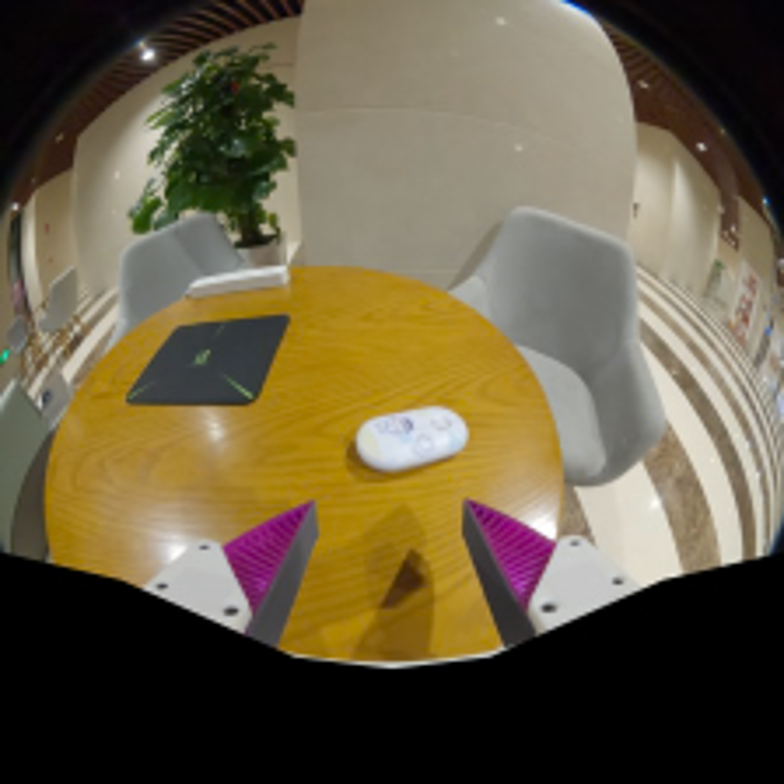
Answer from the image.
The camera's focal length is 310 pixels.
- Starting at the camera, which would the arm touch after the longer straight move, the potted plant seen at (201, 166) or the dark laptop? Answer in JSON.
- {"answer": "the potted plant"}
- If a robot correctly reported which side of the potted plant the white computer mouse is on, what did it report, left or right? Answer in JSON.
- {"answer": "right"}
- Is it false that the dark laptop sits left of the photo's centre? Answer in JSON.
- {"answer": "no"}
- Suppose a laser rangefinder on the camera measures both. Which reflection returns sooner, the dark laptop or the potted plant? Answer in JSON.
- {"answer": "the dark laptop"}
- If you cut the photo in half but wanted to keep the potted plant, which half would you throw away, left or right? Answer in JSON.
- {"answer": "right"}
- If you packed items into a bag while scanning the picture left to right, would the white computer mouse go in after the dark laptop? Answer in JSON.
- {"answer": "yes"}
